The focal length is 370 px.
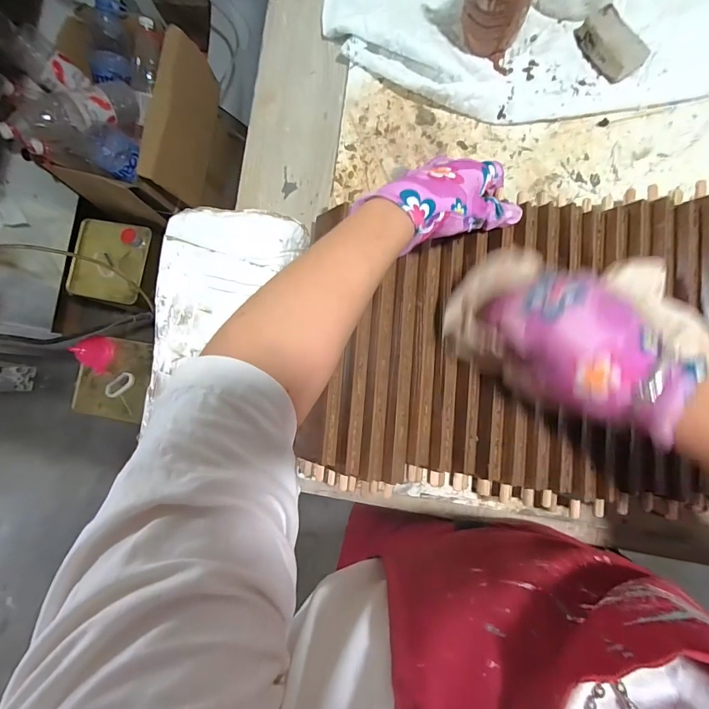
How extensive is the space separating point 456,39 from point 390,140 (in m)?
0.137

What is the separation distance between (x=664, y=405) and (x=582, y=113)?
0.327m

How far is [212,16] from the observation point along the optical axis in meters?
1.318

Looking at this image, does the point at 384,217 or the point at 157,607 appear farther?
the point at 384,217

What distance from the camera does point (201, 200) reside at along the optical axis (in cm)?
120.1

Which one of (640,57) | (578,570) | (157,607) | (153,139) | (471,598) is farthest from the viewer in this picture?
(153,139)

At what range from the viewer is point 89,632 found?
12.0cm

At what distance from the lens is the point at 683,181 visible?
375 mm

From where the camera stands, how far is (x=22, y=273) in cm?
101.1

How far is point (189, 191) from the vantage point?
113.0 centimetres

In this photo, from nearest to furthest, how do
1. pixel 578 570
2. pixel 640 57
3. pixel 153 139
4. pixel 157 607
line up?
1. pixel 157 607
2. pixel 578 570
3. pixel 640 57
4. pixel 153 139

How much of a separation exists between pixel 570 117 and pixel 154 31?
1.115 meters

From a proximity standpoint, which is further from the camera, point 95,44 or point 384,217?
point 95,44

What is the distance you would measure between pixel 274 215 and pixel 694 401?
32.9 cm

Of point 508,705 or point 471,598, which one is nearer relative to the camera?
point 508,705

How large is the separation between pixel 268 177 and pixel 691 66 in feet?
1.488

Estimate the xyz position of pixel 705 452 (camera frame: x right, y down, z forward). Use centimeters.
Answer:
(20.7, 5.8, 22.0)

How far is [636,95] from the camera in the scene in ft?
1.257

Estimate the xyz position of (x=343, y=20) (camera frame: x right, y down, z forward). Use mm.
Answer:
(-12, -375, 420)

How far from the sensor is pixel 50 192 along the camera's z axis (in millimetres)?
1050

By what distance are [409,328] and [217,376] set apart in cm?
21.3

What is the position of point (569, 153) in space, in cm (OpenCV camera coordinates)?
(22.6, -21.1, 39.3)

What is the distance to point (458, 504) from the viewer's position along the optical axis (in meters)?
0.372
